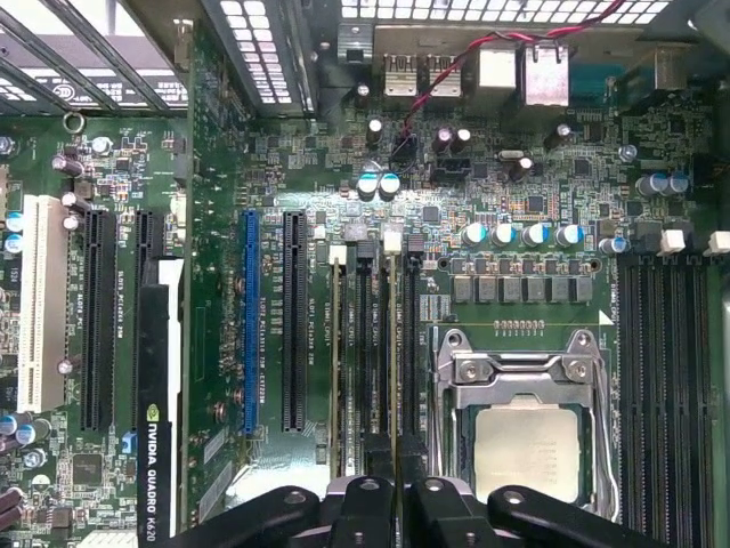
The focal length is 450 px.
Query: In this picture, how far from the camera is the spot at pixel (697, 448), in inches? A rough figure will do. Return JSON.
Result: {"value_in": 8}
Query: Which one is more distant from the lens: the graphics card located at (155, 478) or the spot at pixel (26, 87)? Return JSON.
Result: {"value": "spot at pixel (26, 87)"}
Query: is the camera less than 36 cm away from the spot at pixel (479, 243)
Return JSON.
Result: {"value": true}
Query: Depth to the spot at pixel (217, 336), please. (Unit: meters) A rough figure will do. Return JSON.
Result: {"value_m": 0.14}
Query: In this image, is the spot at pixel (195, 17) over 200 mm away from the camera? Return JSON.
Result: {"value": false}
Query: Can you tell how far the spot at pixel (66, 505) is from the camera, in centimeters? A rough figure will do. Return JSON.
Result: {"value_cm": 19}
